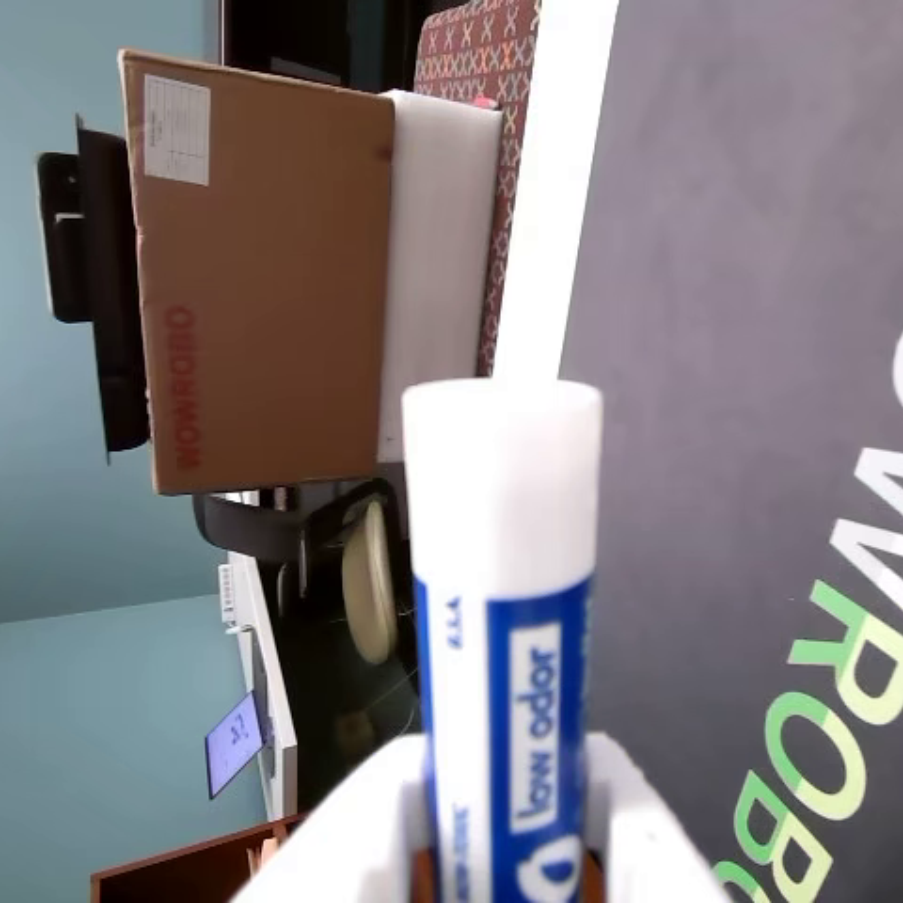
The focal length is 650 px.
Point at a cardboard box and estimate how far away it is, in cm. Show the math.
Pixel: (256, 283)
Endpoints: (255, 74), (288, 481)
Apparent size = sqrt((288 - 255)**2 + (481 - 74)**2) = 408 px
Actual size ~ 41.1 cm
Distance = focal length * actual size / apparent size = 650 * 41.1 / 408 = 65.5 cm
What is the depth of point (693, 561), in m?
0.269
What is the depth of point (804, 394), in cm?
21.7
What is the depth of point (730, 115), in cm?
24.0
